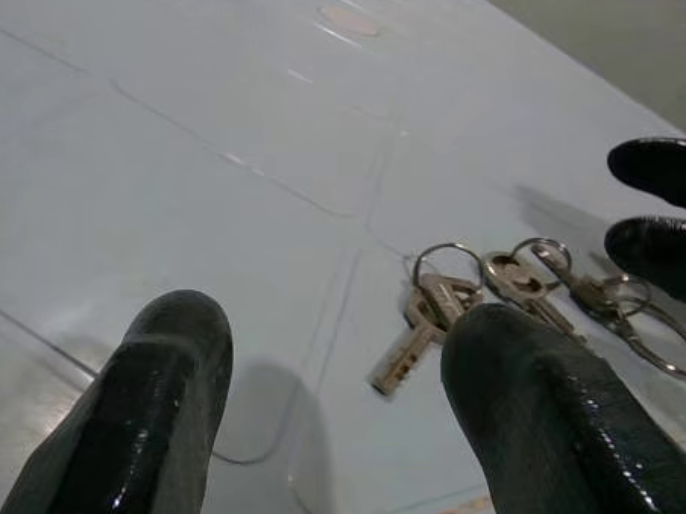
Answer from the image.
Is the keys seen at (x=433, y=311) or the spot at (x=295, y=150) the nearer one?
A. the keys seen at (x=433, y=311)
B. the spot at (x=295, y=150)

A.

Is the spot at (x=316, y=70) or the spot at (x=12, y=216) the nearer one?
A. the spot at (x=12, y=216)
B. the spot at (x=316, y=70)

A.

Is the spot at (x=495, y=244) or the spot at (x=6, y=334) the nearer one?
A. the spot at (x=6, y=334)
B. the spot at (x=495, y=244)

A.

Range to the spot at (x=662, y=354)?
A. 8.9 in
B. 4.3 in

A.

